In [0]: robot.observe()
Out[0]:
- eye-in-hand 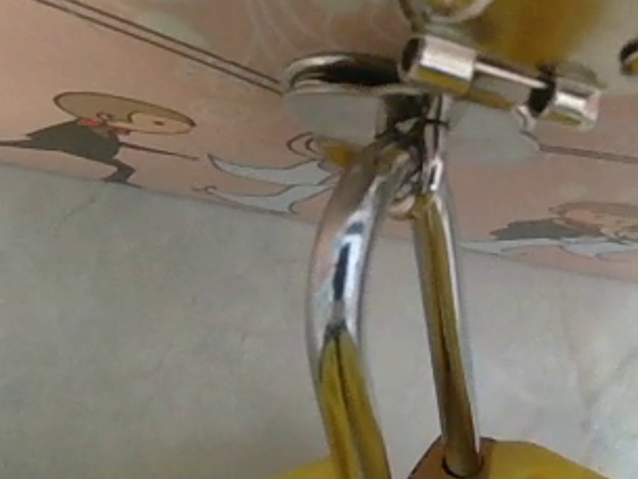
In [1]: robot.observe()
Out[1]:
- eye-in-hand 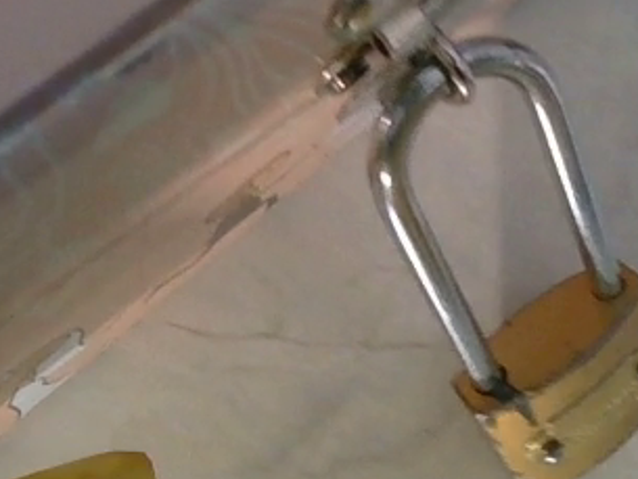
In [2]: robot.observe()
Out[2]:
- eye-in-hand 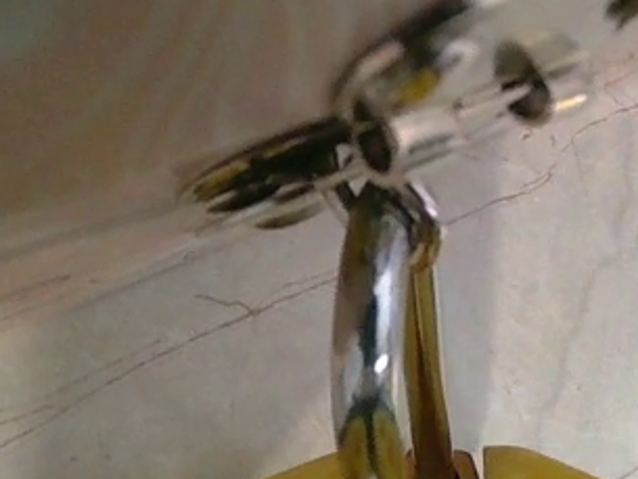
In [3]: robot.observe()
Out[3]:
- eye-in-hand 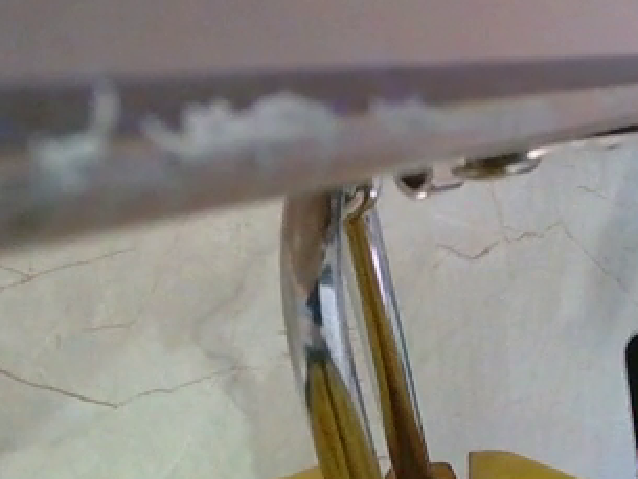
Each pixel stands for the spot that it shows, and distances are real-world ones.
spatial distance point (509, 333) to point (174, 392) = 11.6cm
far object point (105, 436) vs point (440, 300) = point (440, 300)
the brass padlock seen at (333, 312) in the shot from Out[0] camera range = 6.7cm
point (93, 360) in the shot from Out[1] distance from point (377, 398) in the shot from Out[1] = 4.4cm
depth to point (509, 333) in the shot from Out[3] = 22.7cm
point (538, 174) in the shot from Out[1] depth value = 13.5cm
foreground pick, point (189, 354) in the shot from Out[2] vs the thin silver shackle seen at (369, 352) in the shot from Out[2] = the thin silver shackle seen at (369, 352) in the shot from Out[2]
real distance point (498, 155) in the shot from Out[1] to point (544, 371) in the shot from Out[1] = 4.3cm
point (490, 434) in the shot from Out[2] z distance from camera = 12.0cm
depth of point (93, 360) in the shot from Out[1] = 13.0cm
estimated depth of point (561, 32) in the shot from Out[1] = 13.9cm
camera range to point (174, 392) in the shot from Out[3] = 14.0cm
